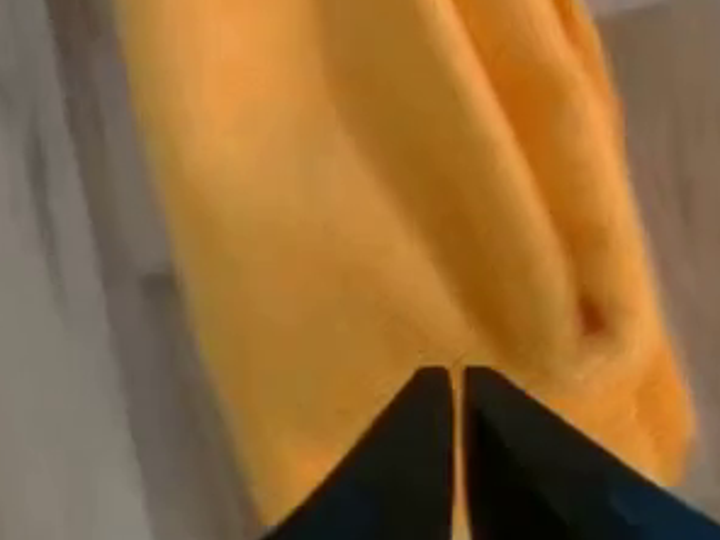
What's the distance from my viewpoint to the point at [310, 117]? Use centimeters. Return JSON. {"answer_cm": 18.8}
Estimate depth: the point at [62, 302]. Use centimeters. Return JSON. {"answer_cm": 20.0}
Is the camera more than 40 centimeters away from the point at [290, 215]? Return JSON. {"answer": false}
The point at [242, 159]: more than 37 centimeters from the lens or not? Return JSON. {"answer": false}
